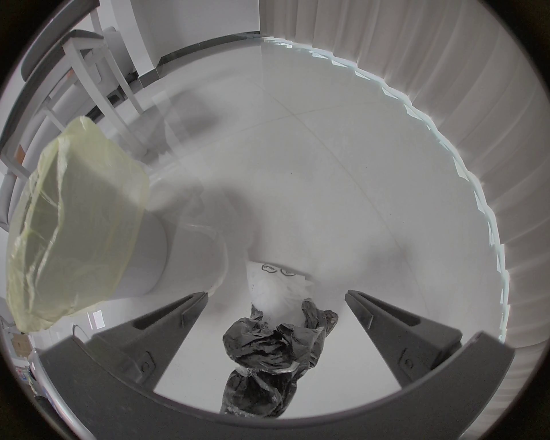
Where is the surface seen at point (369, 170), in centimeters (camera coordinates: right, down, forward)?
(22.8, -12.1, 31.2)

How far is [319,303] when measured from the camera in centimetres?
21.8

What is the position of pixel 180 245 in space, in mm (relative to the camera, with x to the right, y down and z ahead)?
(-178, 48, 250)

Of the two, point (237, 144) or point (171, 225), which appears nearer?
point (171, 225)

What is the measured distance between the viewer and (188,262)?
240 millimetres

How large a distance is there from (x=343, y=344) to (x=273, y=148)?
41.9 centimetres

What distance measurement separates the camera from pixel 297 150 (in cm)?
32.5

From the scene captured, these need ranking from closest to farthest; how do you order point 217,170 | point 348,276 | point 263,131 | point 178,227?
point 348,276 < point 178,227 < point 217,170 < point 263,131

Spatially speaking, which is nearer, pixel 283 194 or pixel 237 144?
pixel 283 194

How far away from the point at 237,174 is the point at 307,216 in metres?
0.168

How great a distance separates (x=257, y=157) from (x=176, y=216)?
8.45 inches

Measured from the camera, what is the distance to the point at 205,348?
0.188 meters

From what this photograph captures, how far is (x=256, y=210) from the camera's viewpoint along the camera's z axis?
0.274m

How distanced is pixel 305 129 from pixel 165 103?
2.016ft

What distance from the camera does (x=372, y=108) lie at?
42.3 centimetres

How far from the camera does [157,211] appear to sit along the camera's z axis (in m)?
0.273

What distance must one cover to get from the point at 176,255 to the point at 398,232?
448 mm

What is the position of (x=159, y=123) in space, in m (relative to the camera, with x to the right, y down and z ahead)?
(-0.414, -0.344, 0.388)

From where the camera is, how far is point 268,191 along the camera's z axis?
0.288m

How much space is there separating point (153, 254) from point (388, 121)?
0.780 metres

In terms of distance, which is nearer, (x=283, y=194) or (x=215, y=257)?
(x=215, y=257)

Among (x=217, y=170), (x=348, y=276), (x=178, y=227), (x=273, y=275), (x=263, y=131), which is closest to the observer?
(x=273, y=275)

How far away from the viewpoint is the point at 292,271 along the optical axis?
237 mm
